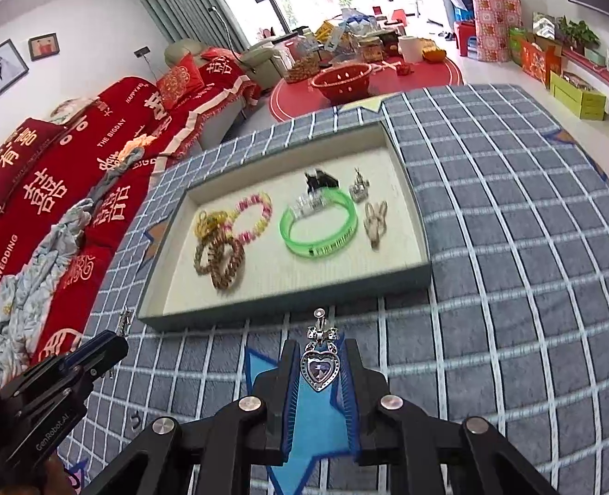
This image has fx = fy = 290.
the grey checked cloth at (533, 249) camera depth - 17.8 cm
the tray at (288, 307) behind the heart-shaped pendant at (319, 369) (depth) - 10.2 cm
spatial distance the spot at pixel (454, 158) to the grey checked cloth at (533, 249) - 14.0 cm
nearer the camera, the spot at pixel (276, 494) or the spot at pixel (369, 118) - the spot at pixel (276, 494)
